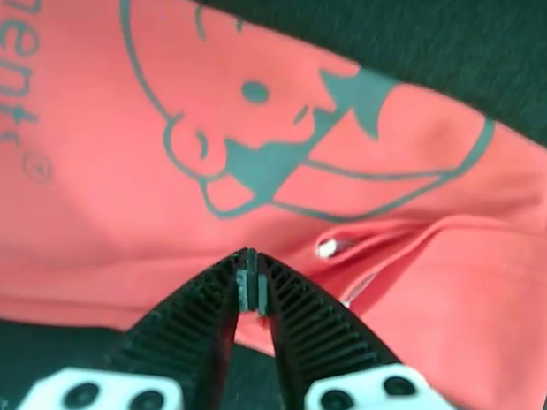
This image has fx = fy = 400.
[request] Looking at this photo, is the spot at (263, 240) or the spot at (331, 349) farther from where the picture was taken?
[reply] the spot at (263, 240)
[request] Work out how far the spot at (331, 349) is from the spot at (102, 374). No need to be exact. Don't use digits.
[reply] five centimetres
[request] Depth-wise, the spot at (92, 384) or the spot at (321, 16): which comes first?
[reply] the spot at (92, 384)
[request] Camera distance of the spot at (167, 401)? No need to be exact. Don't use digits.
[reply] seven centimetres
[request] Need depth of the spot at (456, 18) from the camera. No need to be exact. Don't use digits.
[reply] sixteen centimetres
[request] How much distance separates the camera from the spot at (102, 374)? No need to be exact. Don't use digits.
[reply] eight centimetres
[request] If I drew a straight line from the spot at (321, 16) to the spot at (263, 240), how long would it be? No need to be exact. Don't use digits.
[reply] nine centimetres
